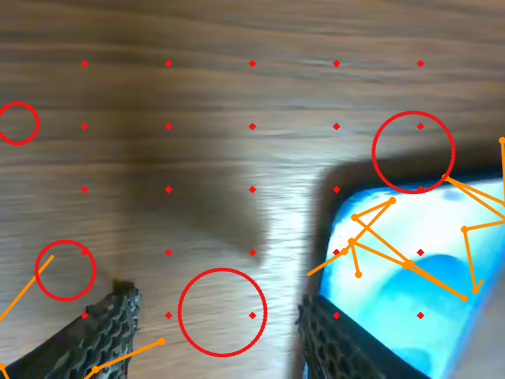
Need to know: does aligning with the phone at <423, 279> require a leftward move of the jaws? Nope
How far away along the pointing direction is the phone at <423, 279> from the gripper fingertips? Close to 21 mm.
